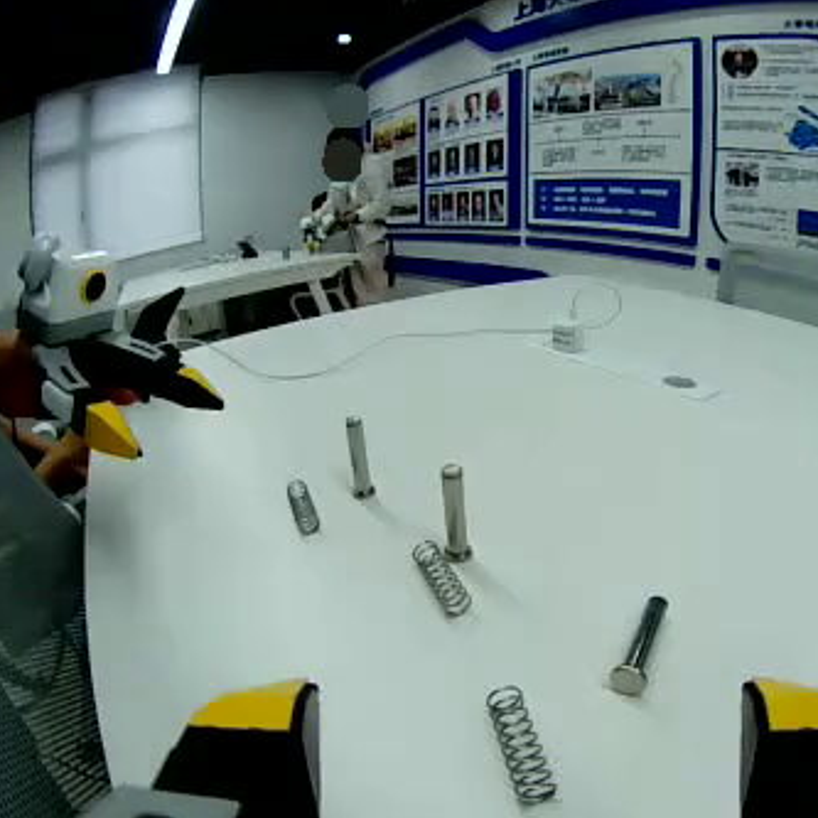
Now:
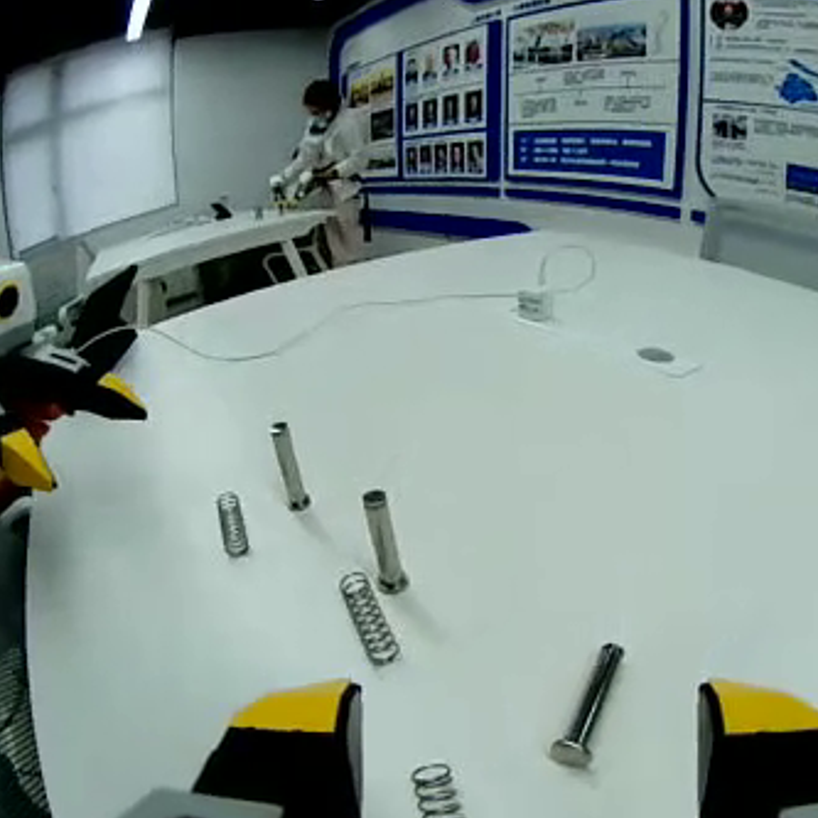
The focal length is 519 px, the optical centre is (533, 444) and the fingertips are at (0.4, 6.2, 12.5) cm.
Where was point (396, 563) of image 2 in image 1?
[464, 536]
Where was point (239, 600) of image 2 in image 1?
[309, 571]
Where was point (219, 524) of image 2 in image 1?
[290, 508]
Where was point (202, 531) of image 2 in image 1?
[272, 514]
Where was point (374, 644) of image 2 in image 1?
[448, 600]
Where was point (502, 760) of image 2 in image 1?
[567, 690]
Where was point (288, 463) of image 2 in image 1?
[359, 455]
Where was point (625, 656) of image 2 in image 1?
[668, 609]
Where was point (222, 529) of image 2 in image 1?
[293, 512]
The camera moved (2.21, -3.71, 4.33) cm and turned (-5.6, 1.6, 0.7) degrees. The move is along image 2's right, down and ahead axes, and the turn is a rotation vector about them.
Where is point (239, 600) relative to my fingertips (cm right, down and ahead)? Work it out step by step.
In image 1: (309, 571)
Lens distortion: too large to triangulate
Estimated depth ≈ 23.8 cm
Right of the camera ≈ -15.8 cm
Down from the camera ≈ 8.4 cm
Offset = (right, down, depth) - fingertips = (-15.8, 8.4, 23.8) - (0.4, 6.2, 12.5) = (-16.2, 2.2, 11.3) cm
Between the fingers? no
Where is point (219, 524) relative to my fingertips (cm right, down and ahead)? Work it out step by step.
In image 1: (290, 508)
Lens distortion: too large to triangulate
Estimated depth ≈ 27.8 cm
Right of the camera ≈ -19.5 cm
Down from the camera ≈ 4.9 cm
Offset = (right, down, depth) - fingertips = (-19.5, 4.9, 27.8) - (0.4, 6.2, 12.5) = (-19.9, -1.3, 15.3) cm
Between the fingers? no
